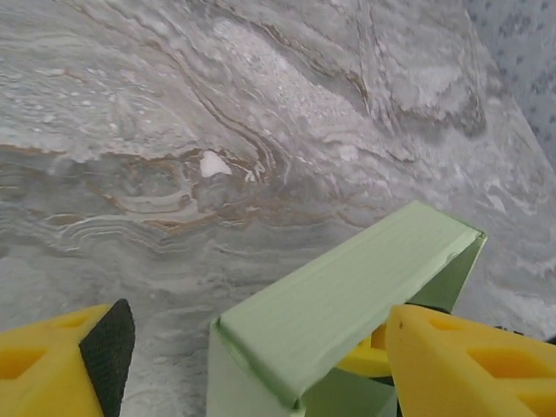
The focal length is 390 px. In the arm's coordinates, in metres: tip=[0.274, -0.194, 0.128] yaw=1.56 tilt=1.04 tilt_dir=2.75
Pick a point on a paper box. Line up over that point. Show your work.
Paper box: pixel (278, 345)
Going straight down, the gripper lands at: (124, 353)
Gap right in the image ≈ 0.024 m
Gap up in the image ≈ -0.001 m
Image right, in the arm's axes = (cos(yaw), sin(yaw)) = (cos(1.56), sin(1.56)) = (0.011, 1.000)
Image up, in the arm's axes = (-sin(yaw), cos(yaw)) = (-1.000, 0.011)
Move = gap right · image right + gap up · image up = 0.024 · (0.011, 1.000) + (-0.001) · (-1.000, 0.011) = (0.001, 0.024) m
New position = tip + move = (0.274, -0.194) + (0.001, 0.024) = (0.275, -0.170) m
Distance to move = √(0.001² + 0.024²) = 0.024 m
Lined up to begin with (within 0.02 m)? 0.024 ≥ 0.02, so no
